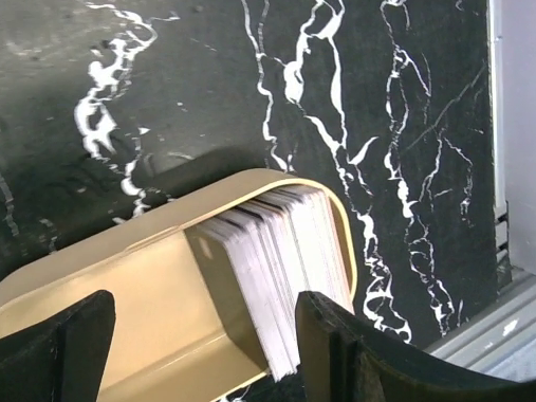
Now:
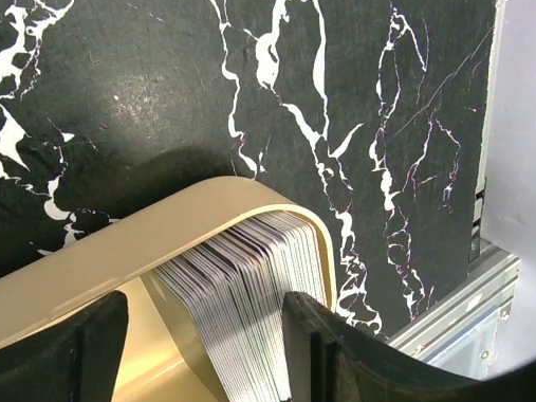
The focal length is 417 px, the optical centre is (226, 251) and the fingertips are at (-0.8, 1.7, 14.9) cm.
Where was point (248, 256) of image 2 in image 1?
[274, 212]
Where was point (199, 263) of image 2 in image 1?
[235, 219]
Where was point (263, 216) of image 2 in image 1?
[287, 187]
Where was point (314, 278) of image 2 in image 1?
[331, 245]
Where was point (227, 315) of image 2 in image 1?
[259, 259]
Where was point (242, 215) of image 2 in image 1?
[270, 184]
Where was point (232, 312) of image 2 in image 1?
[262, 257]
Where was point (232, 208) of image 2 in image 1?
[262, 182]
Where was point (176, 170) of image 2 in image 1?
[221, 164]
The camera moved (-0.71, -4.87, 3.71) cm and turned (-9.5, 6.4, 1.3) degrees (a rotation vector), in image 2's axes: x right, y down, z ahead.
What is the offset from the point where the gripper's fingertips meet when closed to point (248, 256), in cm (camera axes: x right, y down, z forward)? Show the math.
In image 1: (274, 212)
Lens distortion: small
Corrected for the turn = (274, 212) rotated by (9.5, -6.4, -1.3) degrees = (226, 140)
Disparity in y = 140 - 256 = -116 px
Pixels from centre = 140 - 251 = -111 px
Depth = (focal length * move down - pixels from centre * move ahead) / disparity = (417 * (-4.87) - (-111) * 3.71) / (-116) = (-2030.79 - (-411.81)) / (-116) = -1618.98 / (-116) = 14.0 cm
Right of the camera = (x - centre x) * depth / focal length = (248 - 226) * 14.0 / 417 = 0.7 cm
Down from the camera = (y - centre y) * depth / focal length = (256 - 251) * 14.0 / 417 = 0.2 cm
Offset = (right, down, depth) - fingertips = (0.7, 0.2, 14.0) - (-0.8, 1.7, 14.9) = (1.5, -1.5, -0.9) cm
Is that point where the fingertips would close? maybe
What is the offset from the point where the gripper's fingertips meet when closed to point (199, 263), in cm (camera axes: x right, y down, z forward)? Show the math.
In image 1: (235, 219)
Lens distortion: small
Corrected for the turn = (235, 219) rotated by (9.5, -6.4, -1.3) degrees = (186, 148)
Disparity in y = 148 - 263 = -115 px
Pixels from centre = 148 - 251 = -103 px
Depth = (focal length * move down - pixels from centre * move ahead) / disparity = (417 * (-4.87) - (-103) * 3.71) / (-115) = (-2030.79 - (-382.13)) / (-115) = -1648.66 / (-115) = 14.3 cm
Right of the camera = (x - centre x) * depth / focal length = (199 - 226) * 14.3 / 417 = -0.9 cm
Down from the camera = (y - centre y) * depth / focal length = (263 - 251) * 14.3 / 417 = 0.4 cm
Offset = (right, down, depth) - fingertips = (-0.9, 0.4, 14.3) - (-0.8, 1.7, 14.9) = (-0.1, -1.3, -0.6) cm
Is that point where the fingertips would close? maybe
